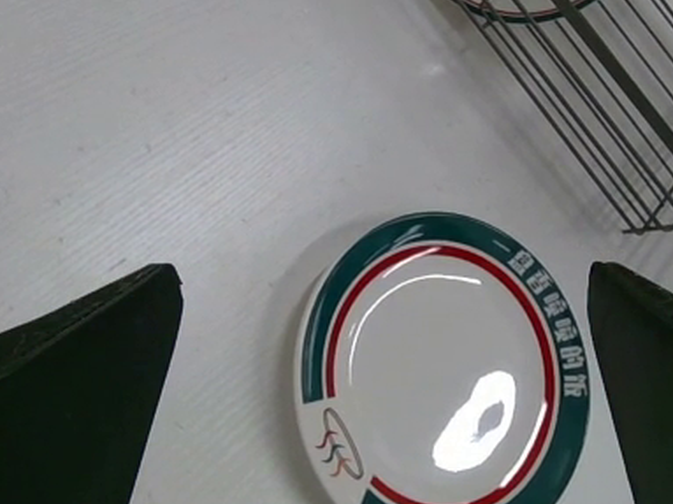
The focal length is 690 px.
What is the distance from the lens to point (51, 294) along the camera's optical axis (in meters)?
0.352

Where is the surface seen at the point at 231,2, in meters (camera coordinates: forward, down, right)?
(0.427, -0.156, -0.066)

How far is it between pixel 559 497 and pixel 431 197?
20.1 cm

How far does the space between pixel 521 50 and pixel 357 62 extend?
0.408ft

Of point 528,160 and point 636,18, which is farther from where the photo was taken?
point 636,18

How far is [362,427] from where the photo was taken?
15.34 inches

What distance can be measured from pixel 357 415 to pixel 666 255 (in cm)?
29.5

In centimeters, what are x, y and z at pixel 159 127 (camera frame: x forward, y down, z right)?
(39.2, -7.0, -9.9)

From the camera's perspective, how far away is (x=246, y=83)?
0.418 meters

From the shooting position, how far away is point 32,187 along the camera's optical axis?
1.180 ft

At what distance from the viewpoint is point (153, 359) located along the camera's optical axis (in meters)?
0.139

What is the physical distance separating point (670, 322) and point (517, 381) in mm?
347

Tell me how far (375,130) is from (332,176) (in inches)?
1.85

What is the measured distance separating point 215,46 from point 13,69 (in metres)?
0.110

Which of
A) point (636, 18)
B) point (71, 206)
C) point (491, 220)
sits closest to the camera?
point (71, 206)

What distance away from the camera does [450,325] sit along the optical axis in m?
0.426

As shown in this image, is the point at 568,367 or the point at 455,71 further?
the point at 455,71

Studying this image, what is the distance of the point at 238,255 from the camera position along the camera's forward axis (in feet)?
1.286

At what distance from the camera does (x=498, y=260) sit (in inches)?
17.26

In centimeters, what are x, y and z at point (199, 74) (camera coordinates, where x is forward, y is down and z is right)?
(40.7, -10.5, -8.0)

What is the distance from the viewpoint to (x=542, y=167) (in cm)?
49.3

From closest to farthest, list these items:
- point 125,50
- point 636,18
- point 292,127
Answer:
point 125,50 < point 292,127 < point 636,18

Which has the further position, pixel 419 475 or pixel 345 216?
pixel 345 216
